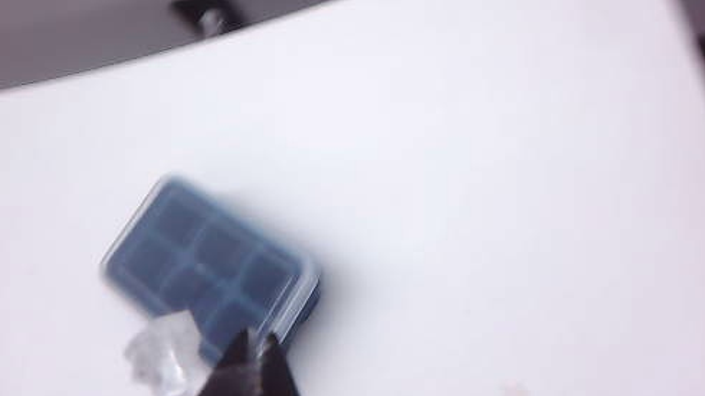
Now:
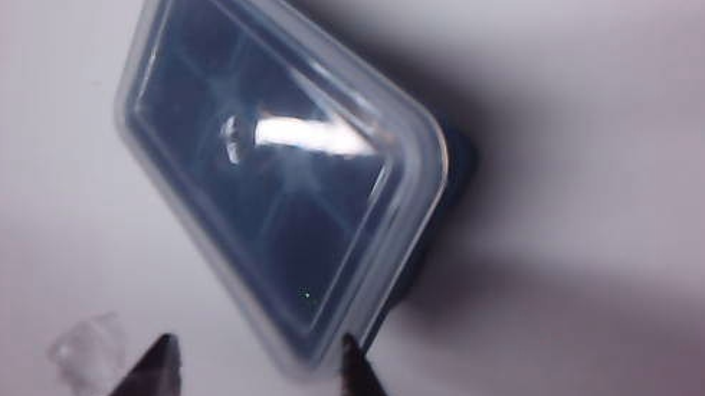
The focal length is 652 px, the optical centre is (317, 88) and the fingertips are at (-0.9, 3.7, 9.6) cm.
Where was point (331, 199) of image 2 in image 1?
[254, 301]
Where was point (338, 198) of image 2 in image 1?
[259, 299]
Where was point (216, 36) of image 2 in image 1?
[182, 226]
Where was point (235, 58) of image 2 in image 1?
[198, 235]
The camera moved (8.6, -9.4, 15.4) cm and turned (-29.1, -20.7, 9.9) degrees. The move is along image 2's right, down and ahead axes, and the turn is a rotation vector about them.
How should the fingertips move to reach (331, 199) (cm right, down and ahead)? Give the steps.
In image 1: (254, 301)
Lens distortion: small
Corrected for the turn = (254, 301) rotated by (29.1, 20.7, -9.9) degrees = (505, -53)
Disparity in y = -53 - 199 = -252 px
Pixels from centre = -53 - 88 = -141 px
Depth = (focal length * move down - pixels from centre * move ahead) / disparity = (652 * (-9.4) - (-141) * 15.4) / (-252) = (-6128.8 - (-2171.4)) / (-252) = -3957.4 / (-252) = 15.7 cm
Right of the camera = (x - centre x) * depth / focal length = (331 - 317) * 15.7 / 652 = 0.3 cm
Down from the camera = (y - centre y) * depth / focal length = (199 - 88) * 15.7 / 652 = 2.7 cm
From the fingertips = (right, down, depth) - fingertips = (0.3, 2.7, 15.7) - (-0.9, 3.7, 9.6) = (1.2, -1.0, 6.1) cm
If I closed now, would that point be between the fingertips? no
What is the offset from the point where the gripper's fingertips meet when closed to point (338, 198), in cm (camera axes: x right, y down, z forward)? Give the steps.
In image 1: (259, 299)
Lens distortion: small
Corrected for the turn = (259, 299) rotated by (29.1, 20.7, -9.9) degrees = (510, -56)
Disparity in y = -56 - 198 = -254 px
Pixels from centre = -56 - 88 = -144 px
Depth = (focal length * move down - pixels from centre * move ahead) / disparity = (652 * (-9.4) - (-144) * 15.4) / (-254) = (-6128.8 - (-2217.6)) / (-254) = -3911.2 / (-254) = 15.4 cm
Right of the camera = (x - centre x) * depth / focal length = (338 - 317) * 15.4 / 652 = 0.5 cm
Down from the camera = (y - centre y) * depth / focal length = (198 - 88) * 15.4 / 652 = 2.6 cm
From the fingertips = (right, down, depth) - fingertips = (0.5, 2.6, 15.4) - (-0.9, 3.7, 9.6) = (1.4, -1.1, 5.8) cm
If I closed now, would that point be between the fingertips? no
